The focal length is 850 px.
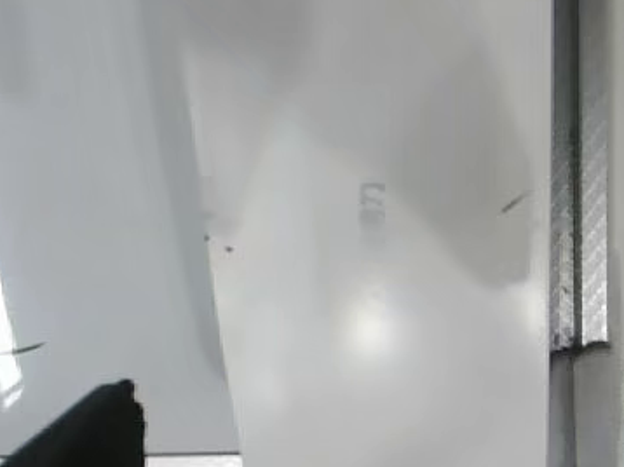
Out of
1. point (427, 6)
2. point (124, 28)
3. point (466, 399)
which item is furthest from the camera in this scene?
point (124, 28)

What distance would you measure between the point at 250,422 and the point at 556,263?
2.75 inches

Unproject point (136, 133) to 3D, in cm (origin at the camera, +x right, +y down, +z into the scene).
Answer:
(-3.7, -2.1, 18.5)

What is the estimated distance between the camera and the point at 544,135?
0.453 feet

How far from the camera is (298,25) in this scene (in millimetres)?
141

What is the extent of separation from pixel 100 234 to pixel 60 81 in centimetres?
3.4

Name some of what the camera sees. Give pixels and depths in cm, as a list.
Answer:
- eraser (377, 216): 14.7 cm

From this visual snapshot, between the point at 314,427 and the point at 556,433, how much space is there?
0.057 meters

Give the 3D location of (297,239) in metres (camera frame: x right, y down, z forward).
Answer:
(-0.003, 0.001, 0.151)

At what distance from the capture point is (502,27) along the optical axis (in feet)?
0.442

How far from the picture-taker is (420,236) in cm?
14.7

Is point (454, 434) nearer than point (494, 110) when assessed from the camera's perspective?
No

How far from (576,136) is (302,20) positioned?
0.062m

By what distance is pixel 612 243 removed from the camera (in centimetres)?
18.6

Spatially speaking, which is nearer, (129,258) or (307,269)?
(307,269)

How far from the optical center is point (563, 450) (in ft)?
0.608

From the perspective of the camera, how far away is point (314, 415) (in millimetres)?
165

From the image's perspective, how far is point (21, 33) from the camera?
18.3 centimetres
